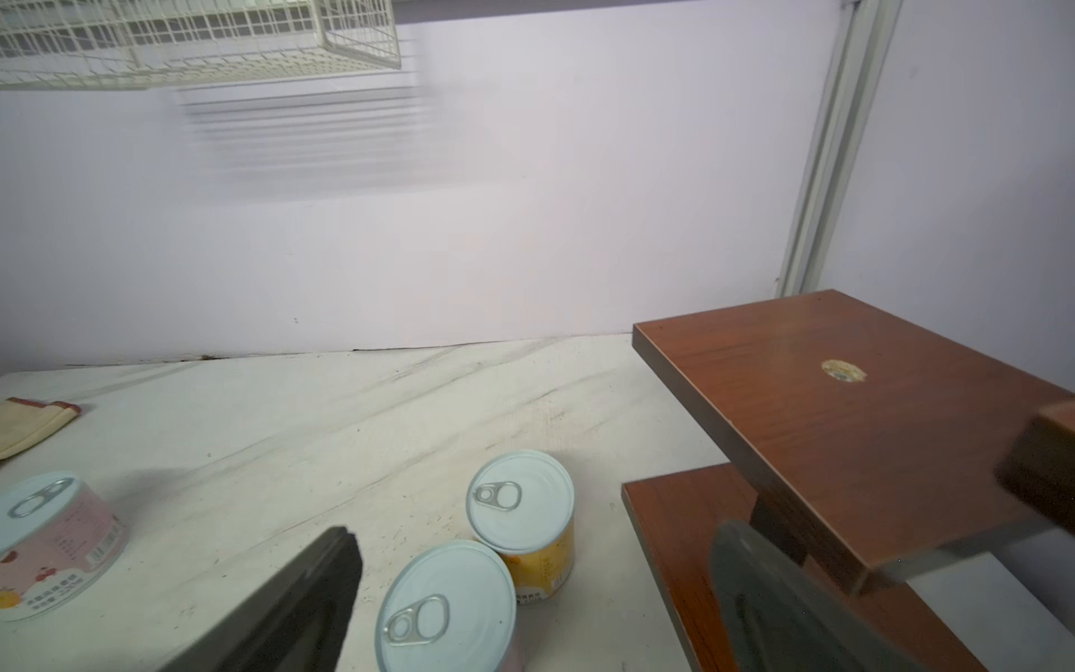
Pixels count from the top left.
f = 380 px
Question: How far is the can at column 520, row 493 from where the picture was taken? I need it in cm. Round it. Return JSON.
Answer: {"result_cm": 26}

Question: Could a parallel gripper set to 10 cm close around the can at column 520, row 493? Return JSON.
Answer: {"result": true}

